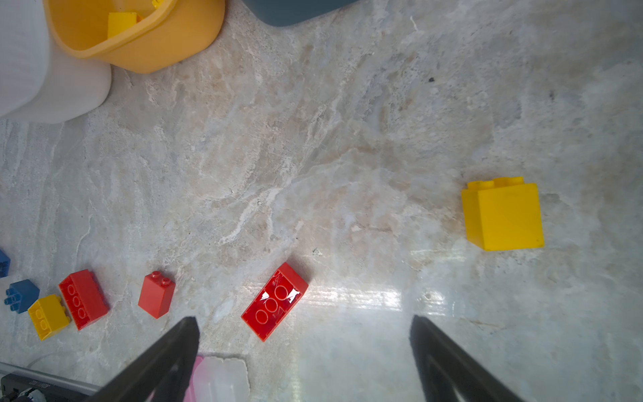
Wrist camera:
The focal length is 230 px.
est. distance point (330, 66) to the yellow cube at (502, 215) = 17.0cm
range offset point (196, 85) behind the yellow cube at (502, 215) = 9.8cm
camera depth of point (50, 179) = 32.6cm
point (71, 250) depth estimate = 32.2cm
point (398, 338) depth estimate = 19.9cm
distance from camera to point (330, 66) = 20.1cm
